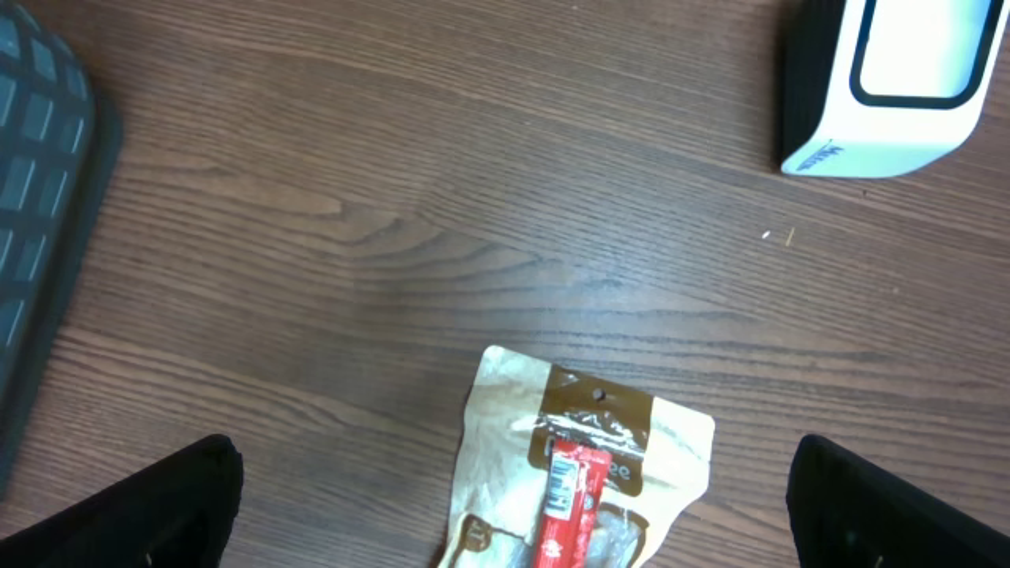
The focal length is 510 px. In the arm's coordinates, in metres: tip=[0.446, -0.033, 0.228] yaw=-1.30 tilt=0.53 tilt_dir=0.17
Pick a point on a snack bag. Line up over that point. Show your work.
Snack bag: at (542, 404)
Spot straight below the gripper: (485, 364)
Error right in the picture: about 0.035 m
Error up in the picture: about -0.024 m
Picture right, in the arm's axes = (cos(yaw), sin(yaw)) = (cos(-1.30), sin(-1.30)) = (0.267, -0.964)
Picture up, in the arm's axes = (-sin(yaw), cos(yaw)) = (0.964, 0.267)
Move = error right * picture right + error up * picture up = 0.035 * (0.267, -0.964) + (-0.024) * (0.964, 0.267) = (-0.014, -0.040) m
New position = tip + move = (0.446, -0.033) + (-0.014, -0.040) = (0.432, -0.073) m
Distance to move = sqrt((-0.014)^2 + (-0.040)^2) = 0.042 m
Lined up to begin with (within 0.02 m)? 0.042 >= 0.02, so no
